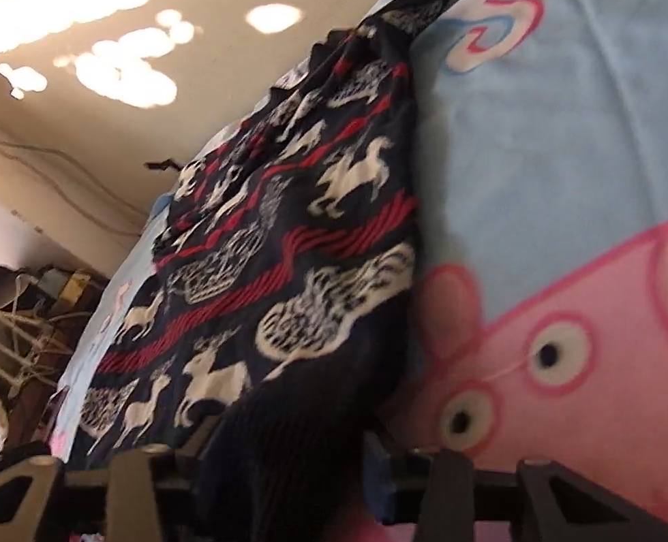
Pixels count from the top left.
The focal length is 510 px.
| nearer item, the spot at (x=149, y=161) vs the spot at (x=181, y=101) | spot at (x=181, y=101) |
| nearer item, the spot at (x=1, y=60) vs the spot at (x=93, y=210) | spot at (x=1, y=60) |
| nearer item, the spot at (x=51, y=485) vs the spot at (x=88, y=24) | spot at (x=51, y=485) |
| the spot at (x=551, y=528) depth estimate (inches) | 2.4 |
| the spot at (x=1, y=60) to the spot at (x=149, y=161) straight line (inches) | 13.2 |
